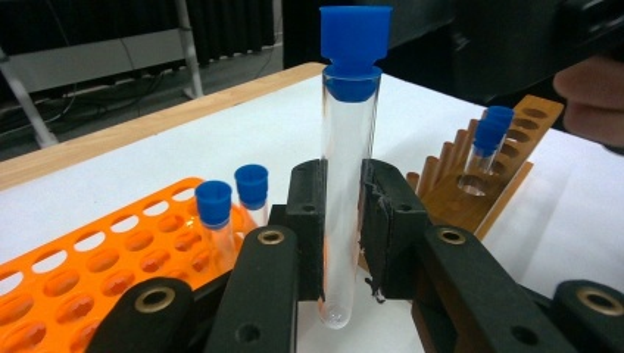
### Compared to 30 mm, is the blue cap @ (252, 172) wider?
No

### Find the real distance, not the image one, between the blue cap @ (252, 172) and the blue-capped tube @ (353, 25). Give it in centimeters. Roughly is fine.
About 11 cm

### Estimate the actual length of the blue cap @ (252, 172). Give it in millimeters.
About 22 mm

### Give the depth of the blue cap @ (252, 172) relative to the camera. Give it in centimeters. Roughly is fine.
About 16 cm

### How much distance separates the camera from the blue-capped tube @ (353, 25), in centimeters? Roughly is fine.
About 6 cm

